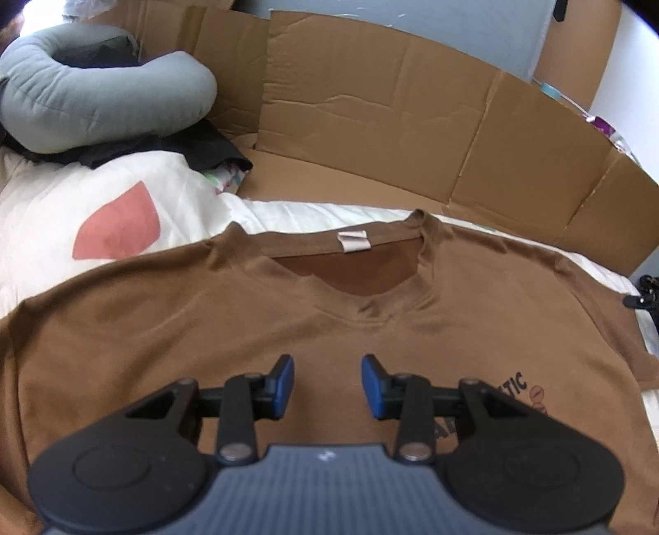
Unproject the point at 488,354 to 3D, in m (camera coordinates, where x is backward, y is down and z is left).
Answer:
(-0.215, 0.054, -0.128)

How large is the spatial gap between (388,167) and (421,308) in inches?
10.05

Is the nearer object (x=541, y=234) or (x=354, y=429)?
(x=354, y=429)

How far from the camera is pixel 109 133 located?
20.1 centimetres

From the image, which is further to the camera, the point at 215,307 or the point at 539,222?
the point at 539,222

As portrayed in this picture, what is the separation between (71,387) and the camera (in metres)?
0.121

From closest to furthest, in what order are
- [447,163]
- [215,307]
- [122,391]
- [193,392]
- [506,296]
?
1. [193,392]
2. [122,391]
3. [215,307]
4. [506,296]
5. [447,163]

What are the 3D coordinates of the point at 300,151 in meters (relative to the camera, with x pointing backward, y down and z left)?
(-0.420, -0.196, 0.038)

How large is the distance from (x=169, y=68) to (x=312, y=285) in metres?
0.281

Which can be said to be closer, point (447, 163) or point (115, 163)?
point (115, 163)

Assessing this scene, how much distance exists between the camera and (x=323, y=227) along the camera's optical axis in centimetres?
27.9

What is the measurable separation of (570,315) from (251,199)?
0.395 m

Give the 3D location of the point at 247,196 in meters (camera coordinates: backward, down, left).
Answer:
(-0.346, -0.105, 0.092)

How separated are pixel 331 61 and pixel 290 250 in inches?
10.56

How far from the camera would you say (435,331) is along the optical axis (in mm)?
222

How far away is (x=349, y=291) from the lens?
0.234 meters

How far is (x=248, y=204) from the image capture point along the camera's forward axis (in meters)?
0.286

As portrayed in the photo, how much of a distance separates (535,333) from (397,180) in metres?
0.282

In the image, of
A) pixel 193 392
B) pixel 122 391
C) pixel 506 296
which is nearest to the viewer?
pixel 193 392

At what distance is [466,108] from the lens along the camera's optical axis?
318mm

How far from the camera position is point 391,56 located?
297 mm

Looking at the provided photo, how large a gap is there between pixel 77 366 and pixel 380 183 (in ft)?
1.351

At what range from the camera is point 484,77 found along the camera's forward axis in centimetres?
28.1
